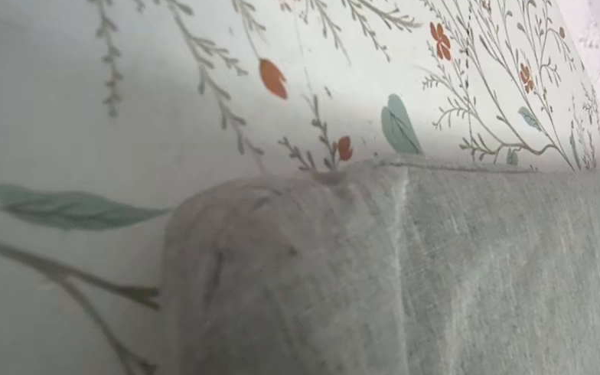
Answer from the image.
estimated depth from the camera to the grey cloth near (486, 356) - 4.7 inches
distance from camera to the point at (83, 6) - 4.2 inches
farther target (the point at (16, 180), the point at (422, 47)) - the point at (422, 47)
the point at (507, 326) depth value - 5.0 inches
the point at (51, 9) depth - 4.1 inches
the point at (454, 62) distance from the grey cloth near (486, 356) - 5.0 inches
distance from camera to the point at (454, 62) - 8.2 inches
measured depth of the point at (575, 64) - 12.9 inches
